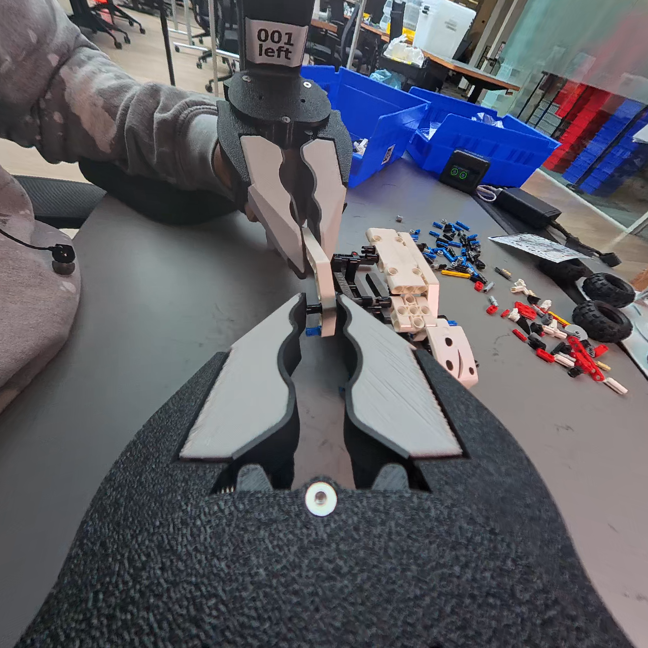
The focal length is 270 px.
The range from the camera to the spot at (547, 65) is 397.4 centimeters.
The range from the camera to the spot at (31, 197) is 34.4 centimeters.
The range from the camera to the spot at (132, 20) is 339.8 centimeters.
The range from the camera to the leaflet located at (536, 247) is 40.6 centimeters.
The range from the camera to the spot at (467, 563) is 4.4 centimeters.
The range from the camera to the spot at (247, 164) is 17.2 centimeters.
